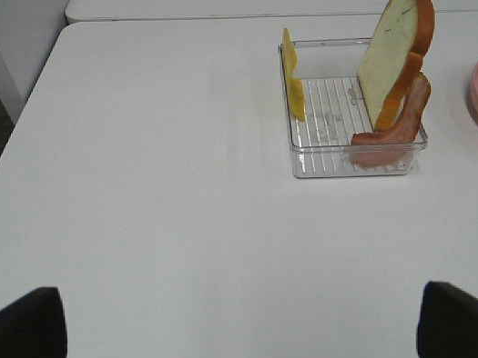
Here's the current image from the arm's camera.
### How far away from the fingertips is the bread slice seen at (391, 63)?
Approximately 43.2 centimetres

